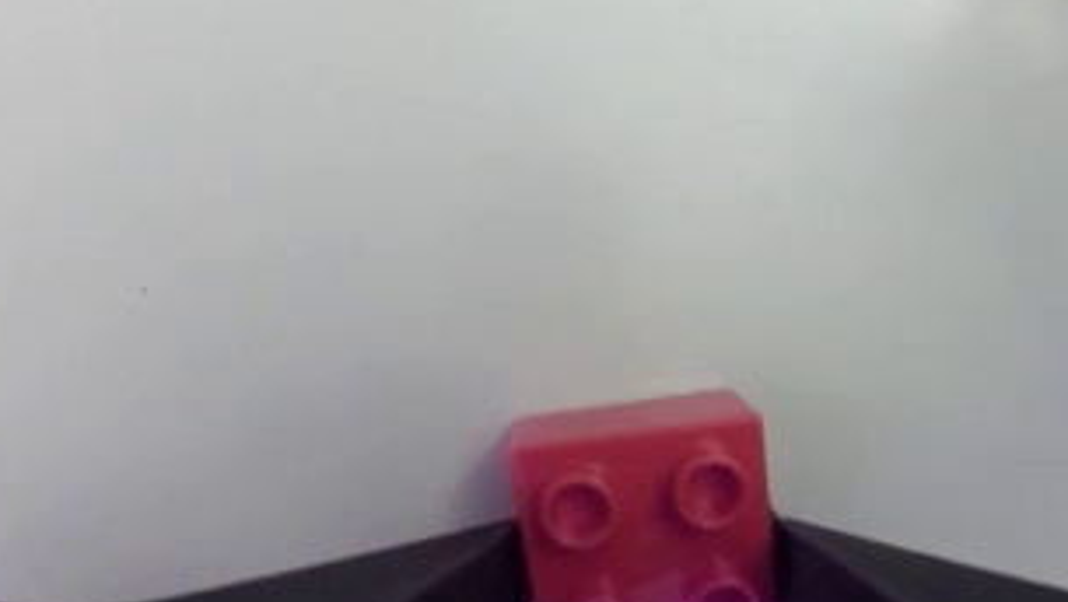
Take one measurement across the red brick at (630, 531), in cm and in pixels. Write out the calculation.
Physical size ≈ 3.1 cm
Opposite edges: (524, 546), (767, 514)
Size in the image = √((767 − 524)² + (546 − 514)²) = 245 px
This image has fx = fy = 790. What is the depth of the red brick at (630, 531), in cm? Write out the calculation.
Depth = focal length × physical size / size in the image = 790 × 3.1 / 245 = 10.0 cm
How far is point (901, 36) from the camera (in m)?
0.114
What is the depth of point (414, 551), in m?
0.085
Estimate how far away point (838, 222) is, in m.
0.116
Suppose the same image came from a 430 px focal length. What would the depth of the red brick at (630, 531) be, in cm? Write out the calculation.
Depth = focal length × physical size / size in the image = 430 × 3.1 / 245 = 5.4 cm
